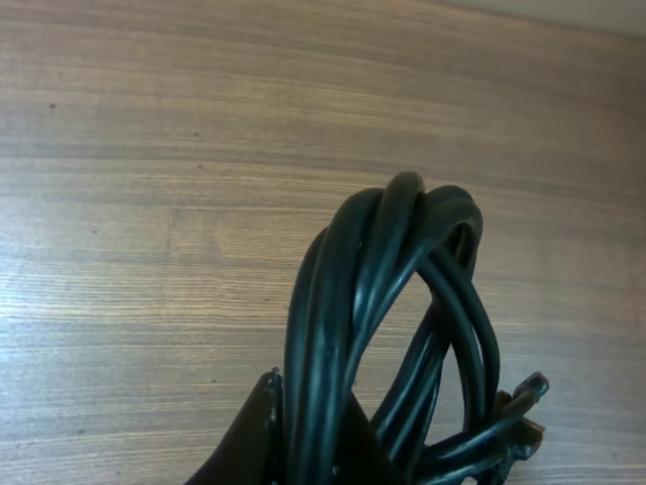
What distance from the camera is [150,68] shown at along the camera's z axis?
1.365ft

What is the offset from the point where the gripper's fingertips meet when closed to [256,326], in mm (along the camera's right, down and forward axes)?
(-53, 38, 278)

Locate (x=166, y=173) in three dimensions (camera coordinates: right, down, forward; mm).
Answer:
(-143, -63, 391)

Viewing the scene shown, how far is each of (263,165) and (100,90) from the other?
16.6cm

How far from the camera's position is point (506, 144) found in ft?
1.615

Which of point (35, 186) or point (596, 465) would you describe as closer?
point (35, 186)

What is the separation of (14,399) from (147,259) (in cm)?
14.2

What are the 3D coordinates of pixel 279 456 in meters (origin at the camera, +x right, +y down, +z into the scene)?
(-0.007, 0.035, 0.071)

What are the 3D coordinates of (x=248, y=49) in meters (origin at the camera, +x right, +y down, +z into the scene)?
(-0.078, -0.200, 0.448)

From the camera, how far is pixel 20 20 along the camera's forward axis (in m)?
0.398

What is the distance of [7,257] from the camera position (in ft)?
1.116

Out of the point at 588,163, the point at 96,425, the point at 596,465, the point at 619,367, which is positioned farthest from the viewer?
the point at 588,163

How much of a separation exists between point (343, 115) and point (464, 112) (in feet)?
0.466

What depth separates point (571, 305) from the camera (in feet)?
1.493

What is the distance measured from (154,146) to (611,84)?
555mm

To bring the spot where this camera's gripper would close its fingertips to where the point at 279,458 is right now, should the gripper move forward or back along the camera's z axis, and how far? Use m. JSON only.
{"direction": "back", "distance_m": 0.024}

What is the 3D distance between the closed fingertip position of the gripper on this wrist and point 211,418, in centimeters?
28.5

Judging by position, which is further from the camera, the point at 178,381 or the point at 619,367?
the point at 619,367

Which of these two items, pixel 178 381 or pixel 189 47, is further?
pixel 189 47

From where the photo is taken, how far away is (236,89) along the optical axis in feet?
1.417

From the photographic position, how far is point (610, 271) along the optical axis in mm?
478

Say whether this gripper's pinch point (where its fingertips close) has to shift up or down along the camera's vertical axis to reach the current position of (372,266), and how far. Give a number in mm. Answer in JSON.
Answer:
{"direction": "up", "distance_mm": 30}

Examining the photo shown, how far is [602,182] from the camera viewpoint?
510 mm

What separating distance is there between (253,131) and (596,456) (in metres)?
0.448

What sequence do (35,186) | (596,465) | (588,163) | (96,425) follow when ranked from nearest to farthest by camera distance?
(96,425)
(35,186)
(596,465)
(588,163)

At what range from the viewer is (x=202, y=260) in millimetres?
378

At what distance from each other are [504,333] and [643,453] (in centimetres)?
17.7
